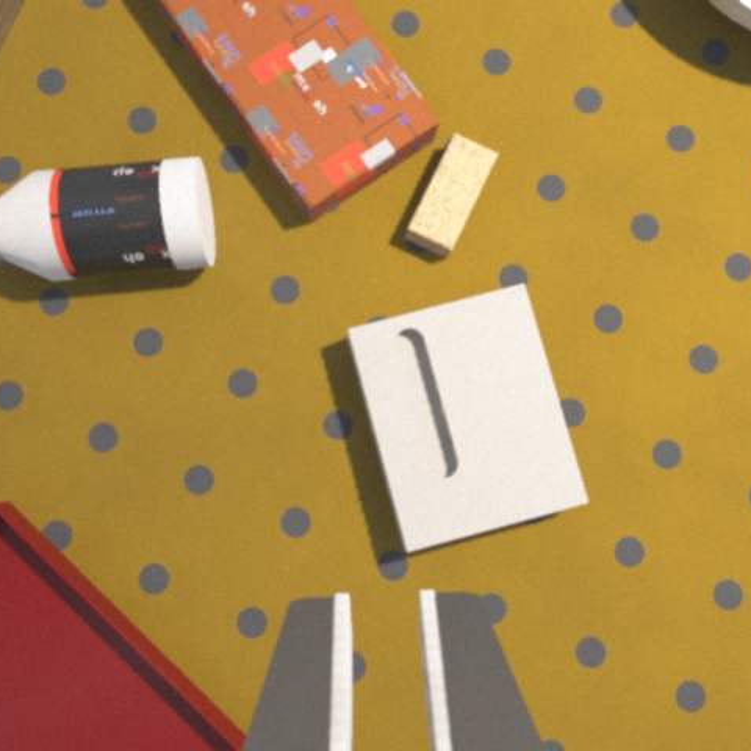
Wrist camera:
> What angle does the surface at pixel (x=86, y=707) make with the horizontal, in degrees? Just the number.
0
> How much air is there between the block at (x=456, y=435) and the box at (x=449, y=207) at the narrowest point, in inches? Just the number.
1.0
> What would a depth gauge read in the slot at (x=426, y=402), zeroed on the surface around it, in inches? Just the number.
0.4
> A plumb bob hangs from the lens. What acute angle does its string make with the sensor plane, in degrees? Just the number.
83
